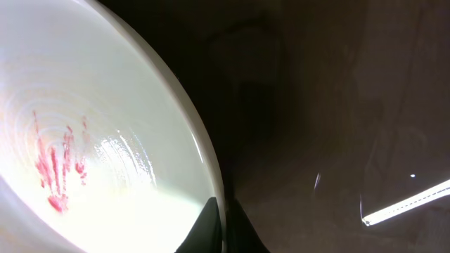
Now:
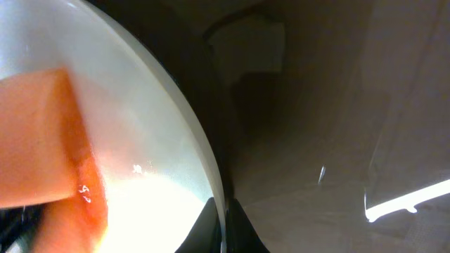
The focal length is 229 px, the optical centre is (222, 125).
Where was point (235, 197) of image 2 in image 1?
on the gripper
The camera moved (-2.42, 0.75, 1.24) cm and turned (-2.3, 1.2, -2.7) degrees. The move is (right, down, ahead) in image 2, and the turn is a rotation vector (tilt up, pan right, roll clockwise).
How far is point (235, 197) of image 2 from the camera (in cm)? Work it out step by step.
In image 1: it moves with the camera, so can't triangulate
Estimated depth ≈ 10.7 cm
